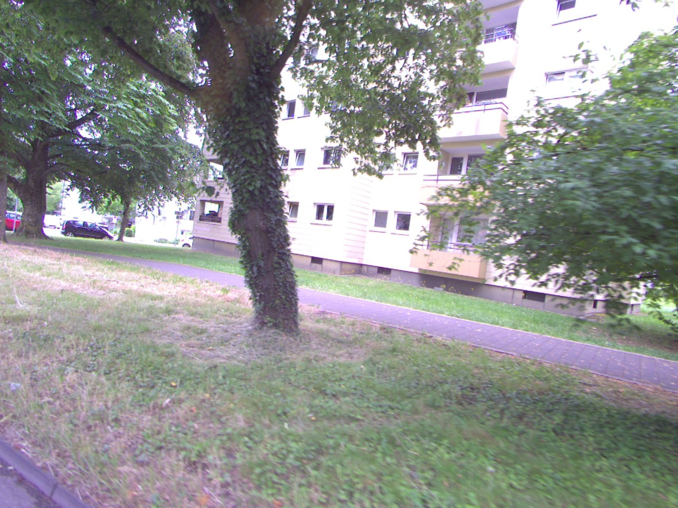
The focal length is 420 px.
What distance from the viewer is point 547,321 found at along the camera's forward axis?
1073 centimetres

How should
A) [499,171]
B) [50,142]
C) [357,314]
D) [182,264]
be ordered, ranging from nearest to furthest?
[499,171]
[357,314]
[182,264]
[50,142]

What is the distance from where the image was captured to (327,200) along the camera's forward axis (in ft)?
66.1

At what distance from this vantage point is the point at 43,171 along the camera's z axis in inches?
839

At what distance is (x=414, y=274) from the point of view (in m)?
18.4

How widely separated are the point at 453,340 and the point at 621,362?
2689 mm

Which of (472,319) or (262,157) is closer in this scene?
(262,157)

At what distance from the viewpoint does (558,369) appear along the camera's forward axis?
5.78 metres

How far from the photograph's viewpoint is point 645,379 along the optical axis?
5792mm

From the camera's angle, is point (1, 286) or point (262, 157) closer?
point (262, 157)

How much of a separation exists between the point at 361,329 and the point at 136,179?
2282 cm

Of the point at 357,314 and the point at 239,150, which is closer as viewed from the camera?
the point at 239,150

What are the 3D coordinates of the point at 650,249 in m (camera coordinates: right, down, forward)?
(2.02, -0.03, 2.69)

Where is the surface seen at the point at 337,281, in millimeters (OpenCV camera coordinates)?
(-76, 1029, 16361)

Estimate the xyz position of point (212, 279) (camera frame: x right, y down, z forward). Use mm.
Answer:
(-3606, 709, 11949)

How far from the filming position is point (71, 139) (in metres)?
23.5

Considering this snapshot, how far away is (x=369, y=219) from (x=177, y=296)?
13264 mm

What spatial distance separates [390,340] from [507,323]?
4.15 m

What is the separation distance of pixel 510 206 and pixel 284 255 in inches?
120

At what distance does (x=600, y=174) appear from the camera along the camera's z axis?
9.06 feet

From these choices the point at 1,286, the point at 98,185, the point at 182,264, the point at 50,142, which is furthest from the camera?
the point at 98,185

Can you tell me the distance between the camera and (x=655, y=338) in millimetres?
10645

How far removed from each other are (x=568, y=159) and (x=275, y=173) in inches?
137
